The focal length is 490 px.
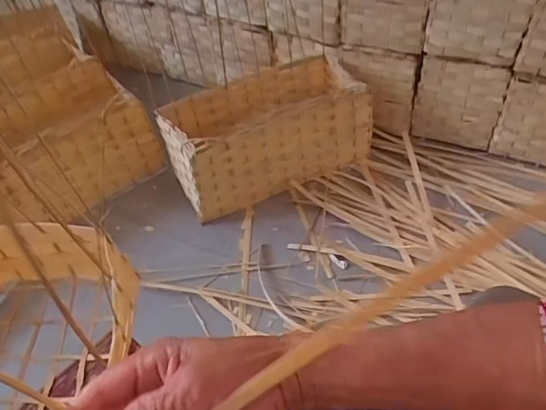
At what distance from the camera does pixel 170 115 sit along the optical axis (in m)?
1.130

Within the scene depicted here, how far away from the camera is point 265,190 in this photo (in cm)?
110.1

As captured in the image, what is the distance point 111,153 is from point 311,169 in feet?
1.565

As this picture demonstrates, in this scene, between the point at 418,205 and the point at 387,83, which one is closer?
the point at 418,205

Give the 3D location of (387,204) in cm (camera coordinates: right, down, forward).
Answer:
(24.7, -0.1, 105.7)

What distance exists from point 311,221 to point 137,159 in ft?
1.553

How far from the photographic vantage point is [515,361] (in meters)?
0.290

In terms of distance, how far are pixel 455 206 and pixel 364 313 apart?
0.335 meters

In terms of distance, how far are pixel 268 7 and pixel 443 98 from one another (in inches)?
20.75

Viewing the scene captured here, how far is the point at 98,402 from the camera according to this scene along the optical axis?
307 mm

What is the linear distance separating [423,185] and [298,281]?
1.195 ft

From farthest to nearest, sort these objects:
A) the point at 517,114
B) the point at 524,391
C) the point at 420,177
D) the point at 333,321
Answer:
the point at 420,177, the point at 517,114, the point at 333,321, the point at 524,391

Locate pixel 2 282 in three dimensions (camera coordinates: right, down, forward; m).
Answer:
(-0.312, 0.089, 0.563)

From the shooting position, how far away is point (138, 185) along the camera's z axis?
1.215 m

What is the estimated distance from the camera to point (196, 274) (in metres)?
1.008

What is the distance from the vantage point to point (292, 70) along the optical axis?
121.5 centimetres

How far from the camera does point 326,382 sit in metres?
0.312

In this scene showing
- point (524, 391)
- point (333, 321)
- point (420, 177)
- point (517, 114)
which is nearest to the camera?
point (524, 391)

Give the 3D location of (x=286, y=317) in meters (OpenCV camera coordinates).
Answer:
(0.024, 0.208, 0.906)

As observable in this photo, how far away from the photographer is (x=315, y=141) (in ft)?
3.604

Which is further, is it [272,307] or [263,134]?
[263,134]

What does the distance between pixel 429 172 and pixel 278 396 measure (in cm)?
89.5
